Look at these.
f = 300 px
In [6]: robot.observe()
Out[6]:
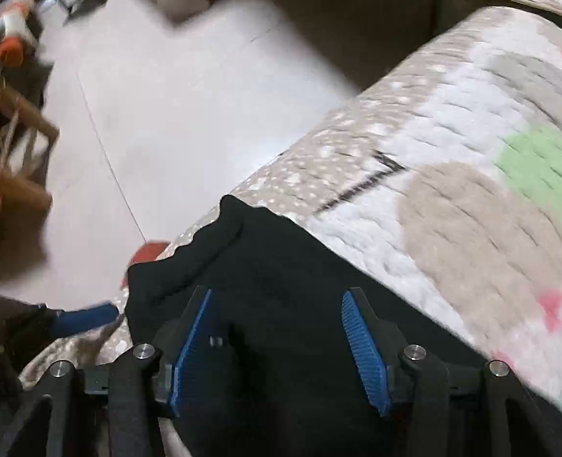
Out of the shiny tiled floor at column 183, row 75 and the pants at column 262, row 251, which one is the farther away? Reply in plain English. I'd go with the shiny tiled floor.
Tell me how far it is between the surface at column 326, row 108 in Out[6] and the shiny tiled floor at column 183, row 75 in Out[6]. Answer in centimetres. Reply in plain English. Around 39.8 cm, point to point.
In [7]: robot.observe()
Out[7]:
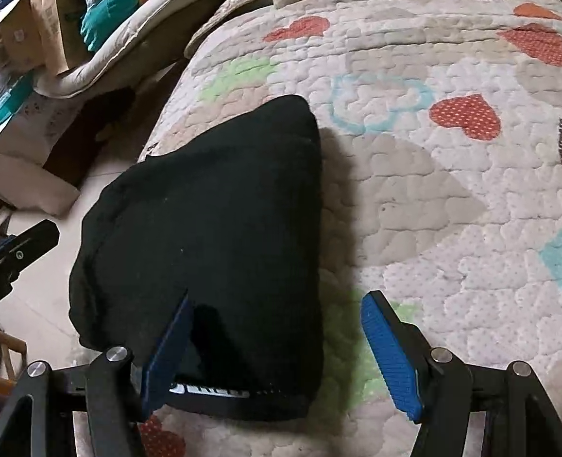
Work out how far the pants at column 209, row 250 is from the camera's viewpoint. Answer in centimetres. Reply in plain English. I'd say 14.3 cm.
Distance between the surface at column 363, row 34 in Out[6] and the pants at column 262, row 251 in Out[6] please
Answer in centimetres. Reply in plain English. Roughly 73.0 cm.
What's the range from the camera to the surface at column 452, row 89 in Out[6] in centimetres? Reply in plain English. Roughly 18.4 cm.
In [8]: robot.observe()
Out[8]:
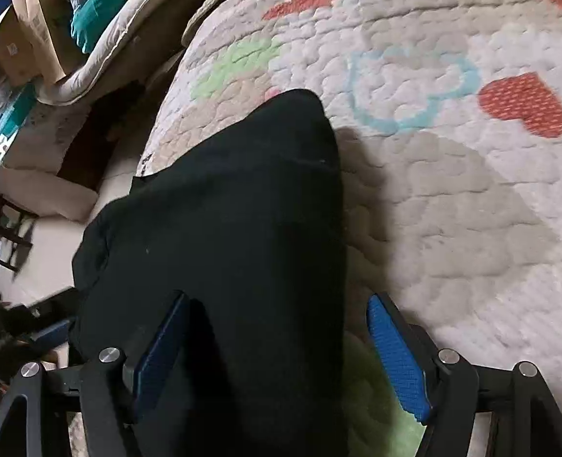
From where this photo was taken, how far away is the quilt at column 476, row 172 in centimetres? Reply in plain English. I'd say 13.3 cm.
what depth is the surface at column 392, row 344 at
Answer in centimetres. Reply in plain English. Roughly 8.9 cm from the viewpoint.
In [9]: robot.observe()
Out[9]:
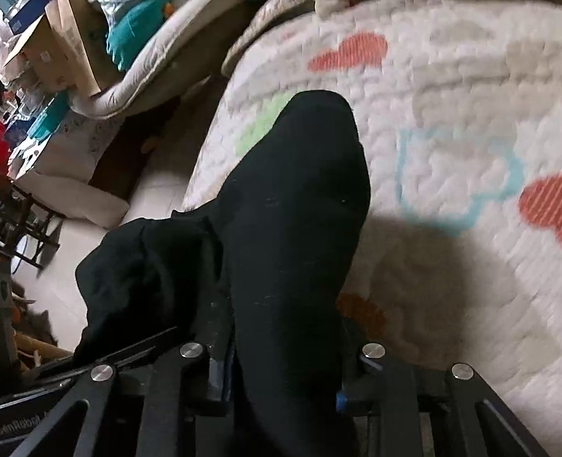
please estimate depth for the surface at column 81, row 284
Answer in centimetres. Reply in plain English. The depth is 13.8 cm.
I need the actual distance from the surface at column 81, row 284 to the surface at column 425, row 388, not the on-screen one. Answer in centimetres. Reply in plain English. I'd say 16.7 cm.
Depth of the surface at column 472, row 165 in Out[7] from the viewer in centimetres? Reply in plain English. Around 18.1 cm.
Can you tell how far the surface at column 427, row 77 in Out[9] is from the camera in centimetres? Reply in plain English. The depth is 21.6 cm.
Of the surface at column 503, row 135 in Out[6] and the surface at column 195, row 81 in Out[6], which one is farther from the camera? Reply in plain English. That's the surface at column 195, row 81 in Out[6].
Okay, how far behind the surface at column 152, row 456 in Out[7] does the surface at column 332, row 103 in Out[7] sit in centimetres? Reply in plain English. Approximately 11.0 cm.
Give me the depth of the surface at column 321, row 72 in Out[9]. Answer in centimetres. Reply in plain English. The surface at column 321, row 72 in Out[9] sits about 28.3 cm away.
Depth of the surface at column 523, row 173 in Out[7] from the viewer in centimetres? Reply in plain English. The surface at column 523, row 173 in Out[7] sits about 16.1 cm away.
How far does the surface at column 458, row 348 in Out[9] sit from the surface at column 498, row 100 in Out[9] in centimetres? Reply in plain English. My estimate is 18.8 cm.
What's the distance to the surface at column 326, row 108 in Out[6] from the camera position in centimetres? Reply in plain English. Roughly 59.1 cm from the viewpoint.
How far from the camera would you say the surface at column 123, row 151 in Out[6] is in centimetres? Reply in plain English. Looks like 65.2 cm.
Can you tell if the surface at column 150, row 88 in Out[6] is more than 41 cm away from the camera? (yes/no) Yes.
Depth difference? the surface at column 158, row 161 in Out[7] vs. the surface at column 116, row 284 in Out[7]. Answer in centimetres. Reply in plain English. Just about 4.1 cm.
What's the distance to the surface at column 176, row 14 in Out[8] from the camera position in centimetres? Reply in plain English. Approximately 41.8 cm.
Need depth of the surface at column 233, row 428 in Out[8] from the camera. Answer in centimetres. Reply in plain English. I'd estimate 9.0 cm.
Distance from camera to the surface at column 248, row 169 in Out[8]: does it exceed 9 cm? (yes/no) Yes.
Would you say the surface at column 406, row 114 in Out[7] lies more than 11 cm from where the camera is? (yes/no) Yes.
